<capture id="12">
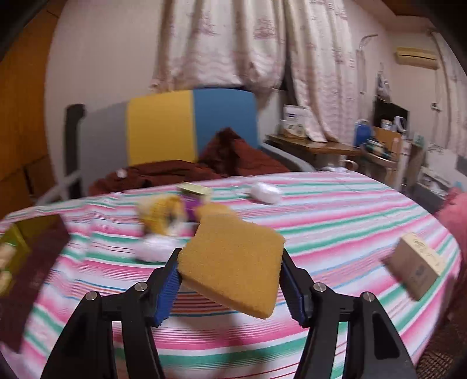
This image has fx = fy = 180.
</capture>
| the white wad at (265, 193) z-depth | 14.1 in |
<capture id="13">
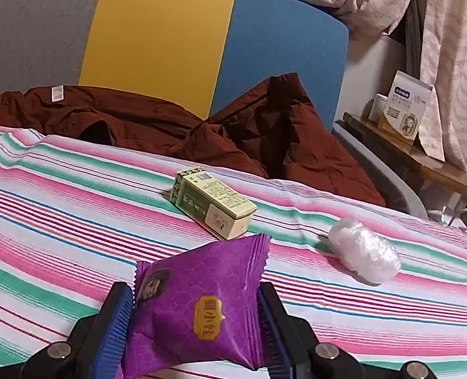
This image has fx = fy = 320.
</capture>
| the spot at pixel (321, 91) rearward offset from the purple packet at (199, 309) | 31.7 in |
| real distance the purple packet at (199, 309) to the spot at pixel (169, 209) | 7.4 in |
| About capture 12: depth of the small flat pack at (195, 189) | 14.2 in |
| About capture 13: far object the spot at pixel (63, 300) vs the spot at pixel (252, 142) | the spot at pixel (252, 142) |
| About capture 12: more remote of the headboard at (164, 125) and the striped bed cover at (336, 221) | the headboard |
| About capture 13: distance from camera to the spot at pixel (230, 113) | 27.4 in |
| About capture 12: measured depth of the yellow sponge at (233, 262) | 3.9 in |
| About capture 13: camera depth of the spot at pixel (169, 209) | 10.8 in |
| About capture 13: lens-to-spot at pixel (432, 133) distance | 40.5 in |
